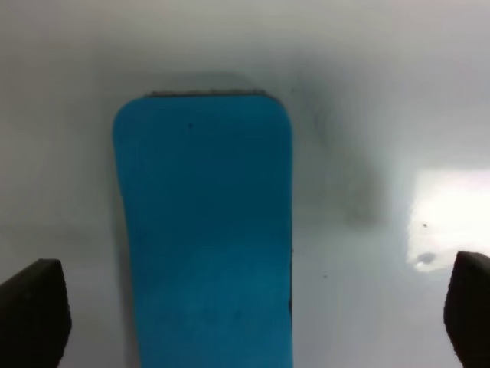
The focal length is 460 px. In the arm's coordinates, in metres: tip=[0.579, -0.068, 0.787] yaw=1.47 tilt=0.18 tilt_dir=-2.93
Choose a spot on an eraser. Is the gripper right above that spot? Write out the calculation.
Eraser: at (207, 231)
Going straight down, the gripper lands at: (262, 269)
Gap right in the picture ≈ -0.017 m
Gap up in the picture ≈ 0.012 m
Picture right, in the arm's axes = (cos(yaw), sin(yaw)) = (cos(1.47), sin(1.47)) = (0.101, 0.995)
Picture up, in the arm's axes = (-sin(yaw), cos(yaw)) = (-0.995, 0.101)
Move = gap right × picture right + gap up × picture up = -0.017 × (0.101, 0.995) + 0.012 × (-0.995, 0.101) = (-0.014, -0.016) m
Goal = tip + move = (0.579, -0.068) + (-0.014, -0.016) = (0.565, -0.084) m
Distance to move = √((-0.014)² + (-0.016)²) = 0.021 m
Lined up (within 0.02 m)? 0.021 ≥ 0.02, so no
